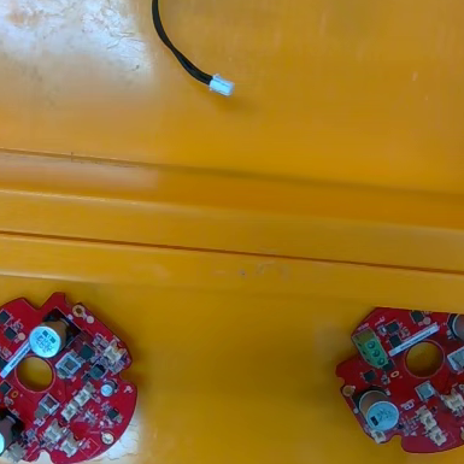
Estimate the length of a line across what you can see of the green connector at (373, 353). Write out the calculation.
Actual size ~ 2.1 cm
Edge pixels: (360, 331), (381, 366)
Size in the image = sqrt((381 - 360)**2 + (366 - 331)**2) = 41 px
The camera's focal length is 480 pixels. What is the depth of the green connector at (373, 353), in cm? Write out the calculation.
Depth = focal length * actual size / size in the image = 480 * 2.1 / 41 = 24.6 cm
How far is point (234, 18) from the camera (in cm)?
19.9
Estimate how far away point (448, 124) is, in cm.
21.5
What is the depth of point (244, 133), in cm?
21.4
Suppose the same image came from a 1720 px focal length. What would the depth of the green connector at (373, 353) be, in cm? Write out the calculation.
Depth = focal length * actual size / size in the image = 1720 * 2.1 / 41 = 88.1 cm
